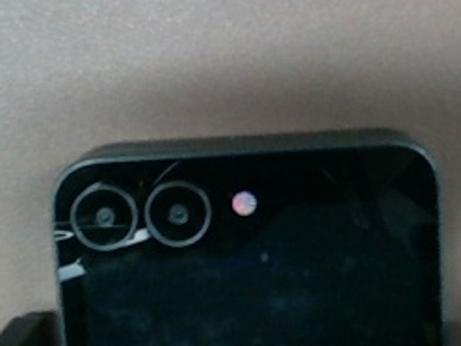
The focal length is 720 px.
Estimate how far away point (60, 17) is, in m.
0.142
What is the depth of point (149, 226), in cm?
13.0
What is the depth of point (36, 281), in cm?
14.6
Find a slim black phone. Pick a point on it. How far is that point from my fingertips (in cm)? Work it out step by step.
Where the fingertips would meet: pixel (264, 341), depth ≈ 16.4 cm
Slim black phone: pixel (251, 298), depth ≈ 13.1 cm
Ahead = object depth - fingertip depth = 13.1 - 16.4 = -3.3 cm
Right of the fingertips ≈ 0.0 cm
Down from the fingertips ≈ -2.0 cm
Straight-line distance = √(ahead² + right² + down²) = √((-3.3)² + 0.0² + (-2.0)²) = 3.9 cm
